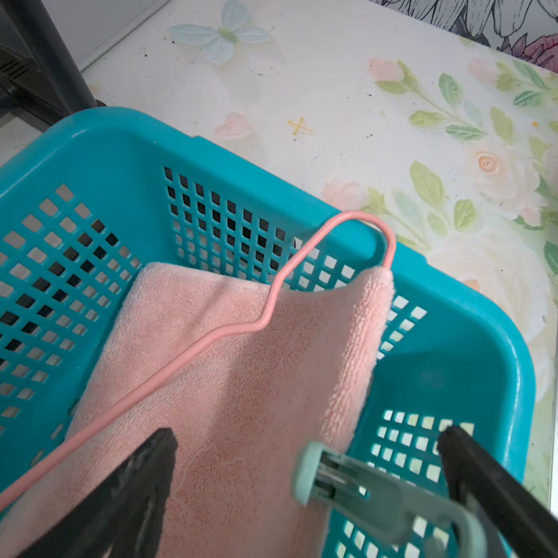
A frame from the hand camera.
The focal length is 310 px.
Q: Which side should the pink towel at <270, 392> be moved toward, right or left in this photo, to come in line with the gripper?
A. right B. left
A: A.
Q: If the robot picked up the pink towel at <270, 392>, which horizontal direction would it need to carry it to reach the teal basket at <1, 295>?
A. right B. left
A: B.
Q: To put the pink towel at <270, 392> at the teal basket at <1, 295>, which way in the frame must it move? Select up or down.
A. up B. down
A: A.
